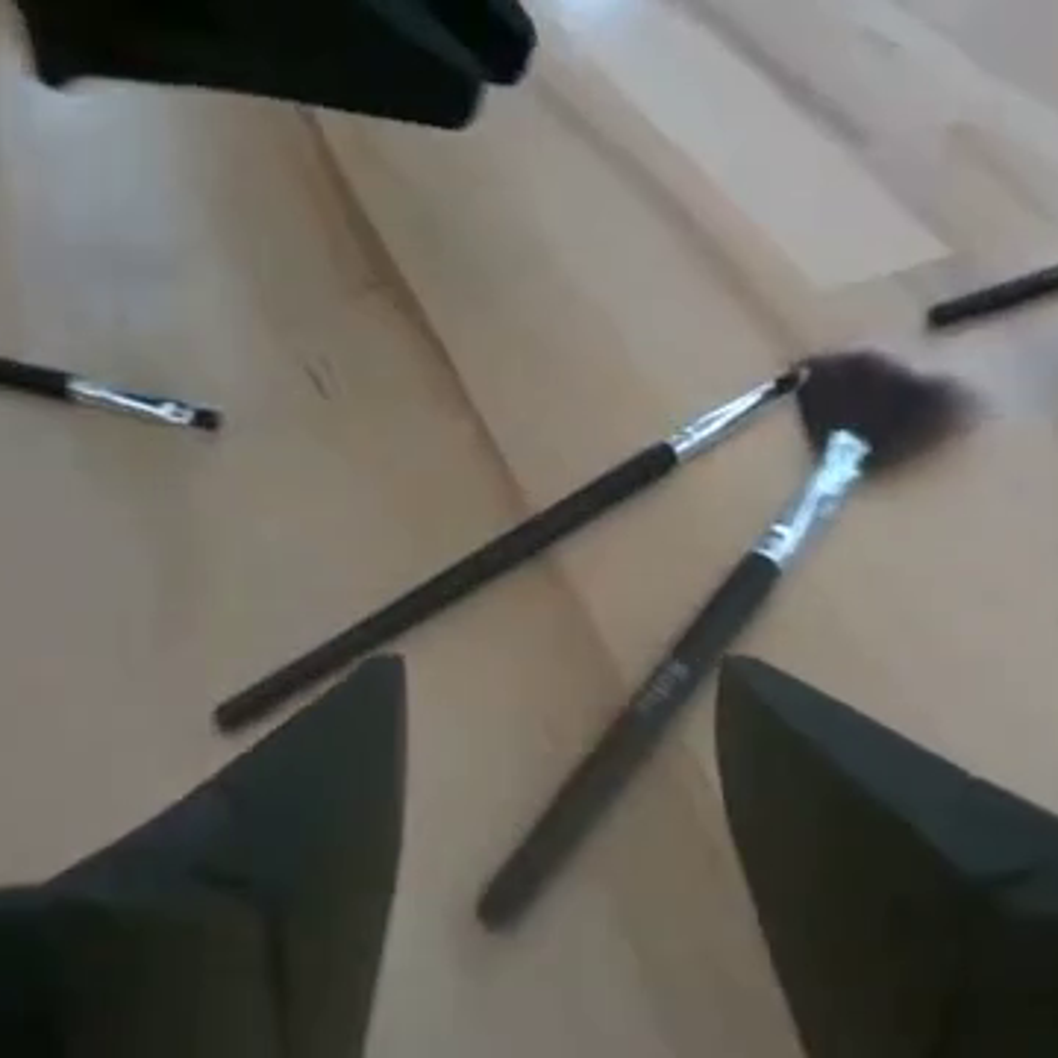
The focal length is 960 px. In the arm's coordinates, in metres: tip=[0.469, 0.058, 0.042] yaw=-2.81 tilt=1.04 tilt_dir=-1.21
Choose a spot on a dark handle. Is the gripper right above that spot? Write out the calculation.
Dark handle: pixel (589, 792)
Going straight down, the gripper lands at: (564, 863)
Gap right in the picture ~ 0.005 m
Gap up in the picture ~ 0.011 m
Picture right, in the arm's axes = (cos(yaw), sin(yaw)) = (cos(-2.81), sin(-2.81)) = (-0.946, -0.326)
Picture up, in the arm's axes = (-sin(yaw), cos(yaw)) = (0.326, -0.946)
Move = gap right * picture right + gap up * picture up = 0.005 * (-0.946, -0.326) + 0.011 * (0.326, -0.946) = (-0.001, -0.012) m
Target = tip + move = (0.469, 0.058) + (-0.001, -0.012) = (0.468, 0.046) m
Distance to move = sqrt((-0.001)**2 + (-0.012)**2) = 0.012 m
Lined up (within 0.02 m)? 0.012 < 0.02, so yes
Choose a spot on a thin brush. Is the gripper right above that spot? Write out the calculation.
Thin brush: pixel (648, 468)
Going straight down, the gripper lands at: (564, 863)
Gap right in the picture ~ 0.022 m
Gap up in the picture ~ 0.081 m
Picture right, in the arm's axes = (cos(yaw), sin(yaw)) = (cos(-2.81), sin(-2.81)) = (-0.946, -0.326)
Picture up, in the arm's axes = (-sin(yaw), cos(yaw)) = (0.326, -0.946)
Move = gap right * picture right + gap up * picture up = 0.022 * (-0.946, -0.326) + 0.081 * (0.326, -0.946) = (0.006, -0.084) m
Target = tip + move = (0.469, 0.058) + (0.006, -0.084) = (0.475, -0.026) m
Distance to move = sqrt(0.006**2 + (-0.084)**2) = 0.084 m
Lined up (within 0.02 m)? 0.084 >= 0.02, so no
